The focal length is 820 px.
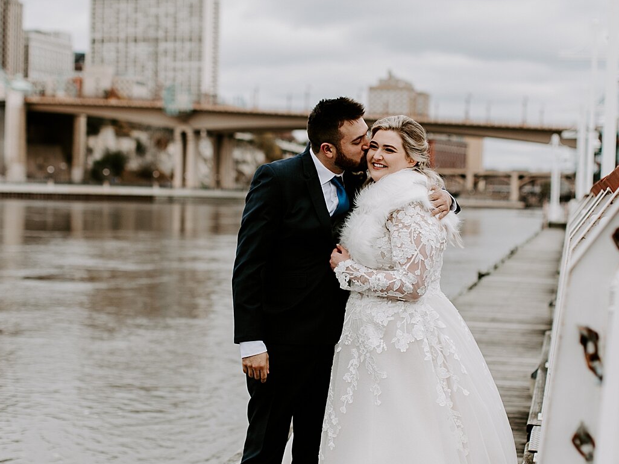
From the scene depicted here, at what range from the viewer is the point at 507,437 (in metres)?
3.35

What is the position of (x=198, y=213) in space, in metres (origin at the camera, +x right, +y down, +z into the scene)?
(-6.79, -1.13, 50.49)

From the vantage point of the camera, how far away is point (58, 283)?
16629 millimetres

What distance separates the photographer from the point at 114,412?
312 inches

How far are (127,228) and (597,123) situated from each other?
104ft

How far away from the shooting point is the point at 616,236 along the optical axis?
1.42 meters

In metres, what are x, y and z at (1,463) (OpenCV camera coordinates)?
(-2.42, 1.82, 6.50)

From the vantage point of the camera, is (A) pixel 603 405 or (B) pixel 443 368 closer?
(A) pixel 603 405

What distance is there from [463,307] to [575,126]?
180 feet

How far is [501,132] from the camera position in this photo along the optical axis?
66.0 meters

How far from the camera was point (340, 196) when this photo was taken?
353 centimetres

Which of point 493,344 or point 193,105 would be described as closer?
point 493,344

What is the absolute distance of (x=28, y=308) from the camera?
533 inches

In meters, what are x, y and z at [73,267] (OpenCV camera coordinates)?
(-5.51, 0.84, 19.34)

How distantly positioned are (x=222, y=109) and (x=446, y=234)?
7106cm

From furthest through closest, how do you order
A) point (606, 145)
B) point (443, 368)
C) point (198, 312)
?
point (198, 312), point (606, 145), point (443, 368)

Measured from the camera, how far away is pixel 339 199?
3520 mm

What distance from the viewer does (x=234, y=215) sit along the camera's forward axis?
50.7 metres

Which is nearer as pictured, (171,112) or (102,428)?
(102,428)

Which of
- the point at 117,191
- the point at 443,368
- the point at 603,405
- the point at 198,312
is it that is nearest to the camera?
the point at 603,405

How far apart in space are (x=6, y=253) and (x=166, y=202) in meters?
47.1

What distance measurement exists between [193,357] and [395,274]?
753 cm

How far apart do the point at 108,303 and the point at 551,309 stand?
24.3 ft
